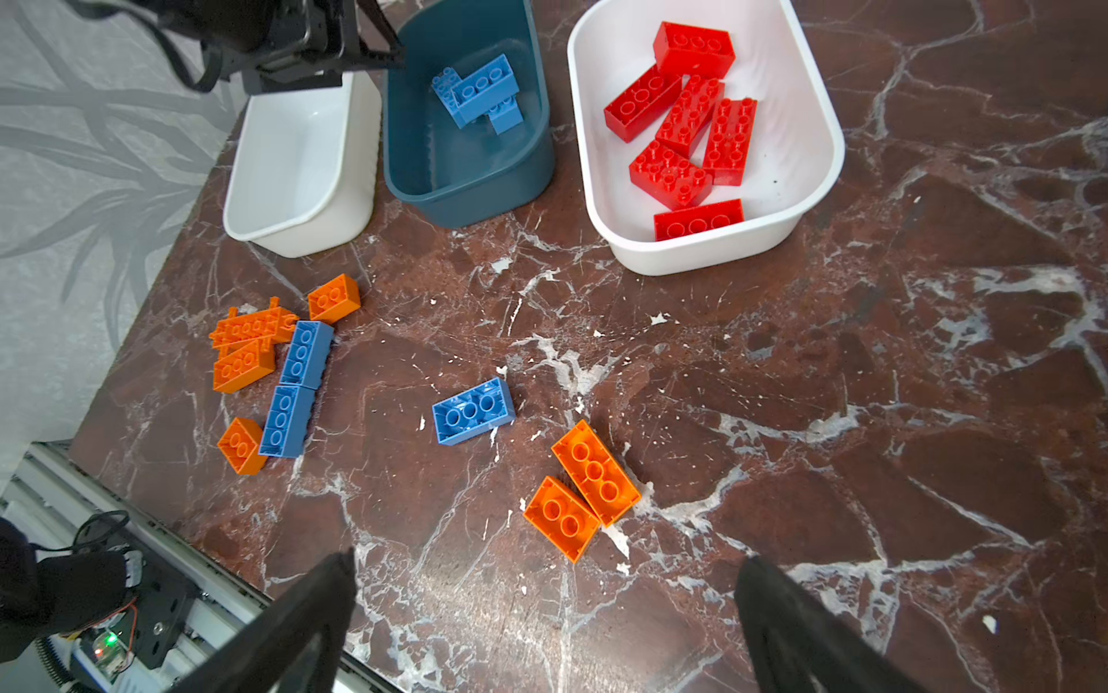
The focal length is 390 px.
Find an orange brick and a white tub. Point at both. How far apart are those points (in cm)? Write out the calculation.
Orange brick: pixel (609, 492), depth ≈ 27.6 cm
White tub: pixel (794, 162), depth ≈ 29.8 cm
Gap in the image plane ≈ 27.1 cm
Depth gap = 29.8 − 27.6 = 2.2 cm
Distance = √(gap in the image plane² + depth gap²) = √(27.1² + 2.2²) = 27.2 cm
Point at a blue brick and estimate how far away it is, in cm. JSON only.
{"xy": [479, 410], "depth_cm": 32.3}
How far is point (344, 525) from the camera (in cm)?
35.2
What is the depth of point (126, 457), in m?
0.475
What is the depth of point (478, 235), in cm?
39.8
